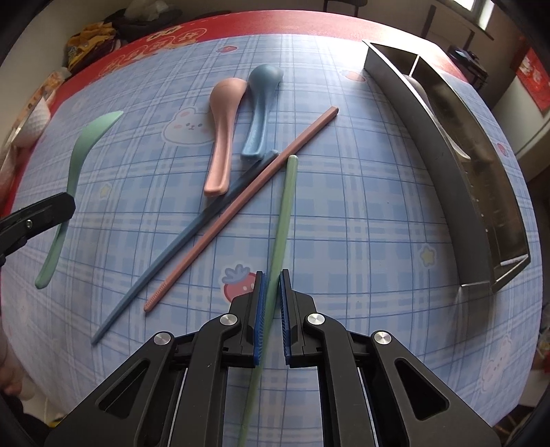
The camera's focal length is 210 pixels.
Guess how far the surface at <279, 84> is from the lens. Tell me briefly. The surface at <279, 84> sits about 18.2 cm away.
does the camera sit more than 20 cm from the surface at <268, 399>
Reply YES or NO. NO
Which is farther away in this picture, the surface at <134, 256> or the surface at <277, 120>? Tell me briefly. The surface at <277, 120>, I'd say.
